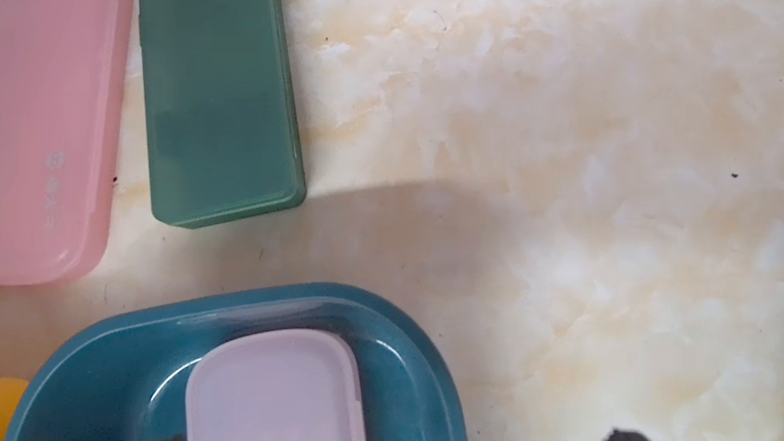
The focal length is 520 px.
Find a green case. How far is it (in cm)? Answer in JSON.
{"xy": [211, 32], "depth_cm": 26.7}
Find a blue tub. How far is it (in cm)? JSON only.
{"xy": [104, 396], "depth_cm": 22.0}
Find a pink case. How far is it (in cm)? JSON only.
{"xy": [33, 202], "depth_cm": 26.5}
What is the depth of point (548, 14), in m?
0.275
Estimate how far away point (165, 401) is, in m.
0.245
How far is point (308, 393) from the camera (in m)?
0.207
